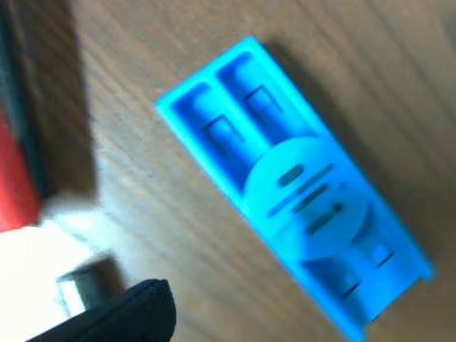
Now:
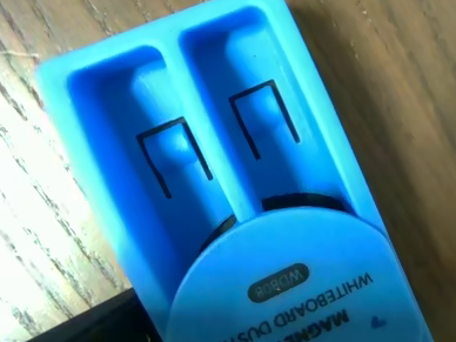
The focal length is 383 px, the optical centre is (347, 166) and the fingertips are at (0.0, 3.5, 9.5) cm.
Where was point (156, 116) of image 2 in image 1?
[209, 117]
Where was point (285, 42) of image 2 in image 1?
[264, 65]
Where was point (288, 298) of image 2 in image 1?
[297, 182]
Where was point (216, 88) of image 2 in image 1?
[235, 95]
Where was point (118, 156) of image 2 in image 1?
[199, 137]
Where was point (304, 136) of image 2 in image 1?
[285, 109]
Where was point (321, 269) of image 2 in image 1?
[309, 165]
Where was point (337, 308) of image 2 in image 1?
[322, 182]
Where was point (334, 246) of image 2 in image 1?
[312, 153]
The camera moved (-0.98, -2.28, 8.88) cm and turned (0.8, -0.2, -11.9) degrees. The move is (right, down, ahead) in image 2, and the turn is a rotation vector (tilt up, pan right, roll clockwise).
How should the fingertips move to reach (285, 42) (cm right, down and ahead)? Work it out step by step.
In image 1: (264, 65)
Lens distortion: small
With the camera's turn undone = (264, 65) rotated by (-0.8, 0.2, 11.9) degrees = (288, 56)
Shift in y = 56 - 42 = 14 px
Pixels from centre = 56 - 166 = -110 px
Depth = (focal length × move down - pixels from centre × move ahead) / shift = (383 × (-2.28) - (-110) × 8.88) / 14 = (-873.24 - (-976.8)) / 14 = 103.56 / 14 = 7.4 cm
Right of the camera = (x - centre x) × depth / focal length = (285 - 347) × 7.4 / 383 = -1.2 cm
Down from the camera = (y - centre y) × depth / focal length = (42 - 166) × 7.4 / 383 = -2.4 cm
From the fingertips = (right, down, depth) - fingertips = (-1.2, -2.4, 7.4) - (0.0, 3.5, 9.5) = (-1.2, -5.9, -2.1) cm
Between the fingers? no
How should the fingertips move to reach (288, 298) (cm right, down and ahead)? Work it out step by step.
In image 1: (297, 182)
Lens distortion: small
With the camera's turn undone = (297, 182) rotated by (-0.8, 0.2, 11.9) degrees = (296, 177)
Shift in y = 177 - 298 = -121 px
Pixels from centre = 177 - 166 = 11 px
Depth = (focal length × move down - pixels from centre × move ahead) / shift = (383 × (-2.28) - 11 × 8.88) / (-121) = (-873.24 - 97.68) / (-121) = -970.92 / (-121) = 8.0 cm
Right of the camera = (x - centre x) × depth / focal length = (288 - 347) × 8.0 / 383 = -1.2 cm
Down from the camera = (y - centre y) × depth / focal length = (298 - 166) × 8.0 / 383 = 2.8 cm
From the fingertips = (right, down, depth) - fingertips = (-1.2, 2.8, 8.0) - (0.0, 3.5, 9.5) = (-1.2, -0.7, -1.5) cm
Between the fingers? maybe
